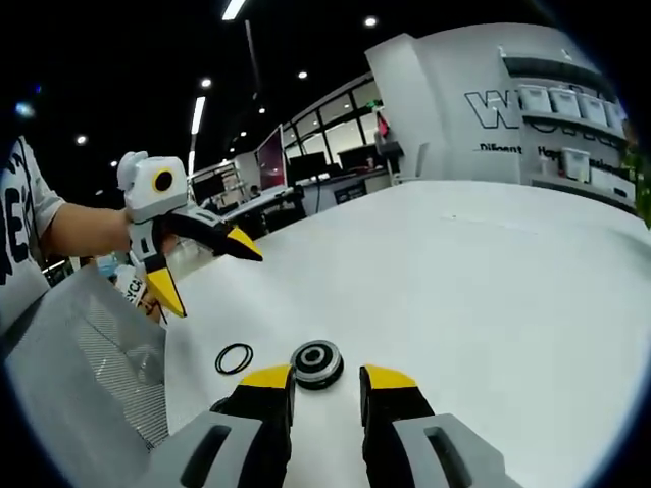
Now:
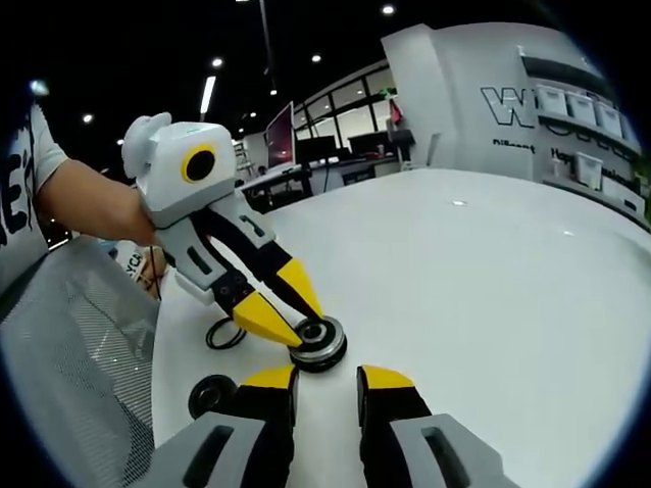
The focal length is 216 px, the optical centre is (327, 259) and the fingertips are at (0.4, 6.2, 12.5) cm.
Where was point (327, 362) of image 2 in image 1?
[325, 381]
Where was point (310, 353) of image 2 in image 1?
[310, 374]
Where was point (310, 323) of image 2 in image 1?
[309, 347]
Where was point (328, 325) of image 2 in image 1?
[325, 348]
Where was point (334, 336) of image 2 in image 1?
[331, 358]
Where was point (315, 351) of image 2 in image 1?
[315, 372]
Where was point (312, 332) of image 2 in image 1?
[312, 355]
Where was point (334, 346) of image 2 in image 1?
[332, 367]
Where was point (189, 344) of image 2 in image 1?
[199, 370]
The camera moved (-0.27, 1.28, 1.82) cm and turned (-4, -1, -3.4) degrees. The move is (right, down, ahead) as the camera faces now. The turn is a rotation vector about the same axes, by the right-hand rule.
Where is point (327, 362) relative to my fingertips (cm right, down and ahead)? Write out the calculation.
Same point in image 1: (325, 381)
Lens distortion: too large to triangulate
Depth by eye ≈ 13.0 cm
Right of the camera ≈ 0.0 cm
Down from the camera ≈ 6.8 cm
Offset = (right, down, depth) - fingertips = (0.0, 6.8, 13.0) - (0.4, 6.2, 12.5) = (-0.4, 0.6, 0.5) cm
Would closing now pinch that exact spot? yes
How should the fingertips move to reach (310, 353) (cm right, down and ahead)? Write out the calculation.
Same point in image 1: (310, 374)
Lens distortion: small
Without the rotation = (310, 374) rotated by (4, 1, 3.4) degrees = (308, 354)
Disparity in x = 308 - 310 = -2 px, too small to triangulate
Depth by eye ≈ 13.1 cm
Right of the camera ≈ -1.1 cm
Down from the camera ≈ 6.2 cm
Offset = (right, down, depth) - fingertips = (-1.1, 6.2, 13.1) - (0.4, 6.2, 12.5) = (-1.5, 0.0, 0.6) cm
Would closing now pinch that exact spot? maybe
